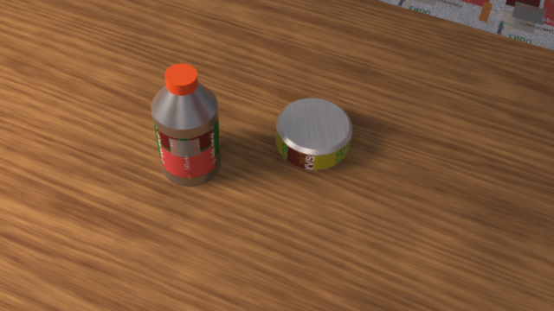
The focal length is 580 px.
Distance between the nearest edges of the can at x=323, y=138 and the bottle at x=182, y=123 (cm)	6.5
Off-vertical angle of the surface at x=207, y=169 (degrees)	0
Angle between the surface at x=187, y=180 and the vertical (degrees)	0
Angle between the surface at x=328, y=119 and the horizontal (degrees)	0
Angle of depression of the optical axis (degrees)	51
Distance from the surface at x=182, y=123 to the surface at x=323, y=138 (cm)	16.2
